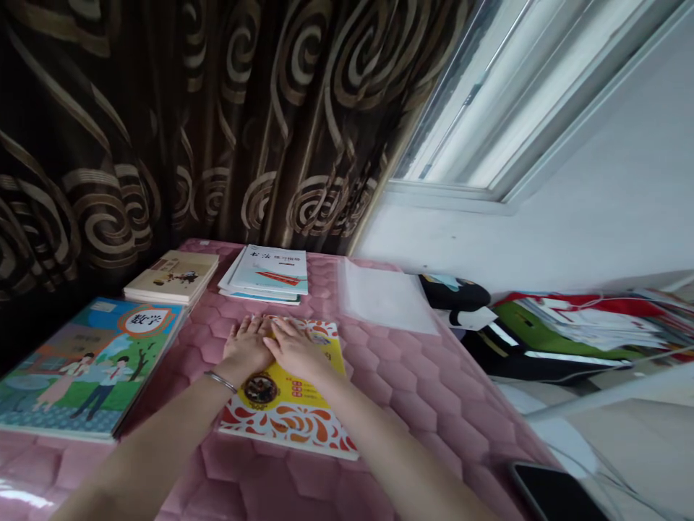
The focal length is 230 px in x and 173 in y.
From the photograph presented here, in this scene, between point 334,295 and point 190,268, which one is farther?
point 334,295

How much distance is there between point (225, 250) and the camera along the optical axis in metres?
0.736

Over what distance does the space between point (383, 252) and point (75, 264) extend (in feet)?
3.641

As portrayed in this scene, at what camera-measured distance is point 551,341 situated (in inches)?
56.69

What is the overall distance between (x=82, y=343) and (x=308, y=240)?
721mm

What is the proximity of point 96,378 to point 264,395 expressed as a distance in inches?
10.05

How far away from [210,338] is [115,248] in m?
0.320

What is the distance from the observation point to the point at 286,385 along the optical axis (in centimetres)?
36.4

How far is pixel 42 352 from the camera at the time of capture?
0.208 metres

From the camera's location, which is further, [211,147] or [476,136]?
[476,136]

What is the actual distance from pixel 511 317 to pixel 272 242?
1.308 meters

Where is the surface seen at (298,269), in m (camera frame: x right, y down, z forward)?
(-0.145, 0.038, 0.716)

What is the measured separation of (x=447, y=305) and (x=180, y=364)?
1092 mm

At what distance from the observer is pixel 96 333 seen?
272mm

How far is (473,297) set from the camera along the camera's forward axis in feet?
4.040

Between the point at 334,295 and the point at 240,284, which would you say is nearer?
the point at 240,284

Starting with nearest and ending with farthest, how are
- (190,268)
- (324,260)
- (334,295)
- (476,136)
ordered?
(190,268) < (334,295) < (324,260) < (476,136)

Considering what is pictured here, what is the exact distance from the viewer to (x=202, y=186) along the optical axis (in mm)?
642

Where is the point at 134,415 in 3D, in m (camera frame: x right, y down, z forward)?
(-0.276, 0.288, 0.231)

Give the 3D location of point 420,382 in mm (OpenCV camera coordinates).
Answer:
(120, 295, 499)

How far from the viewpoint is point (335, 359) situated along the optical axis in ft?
1.468

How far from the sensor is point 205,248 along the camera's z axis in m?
0.707

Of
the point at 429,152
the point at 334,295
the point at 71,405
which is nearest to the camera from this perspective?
the point at 71,405
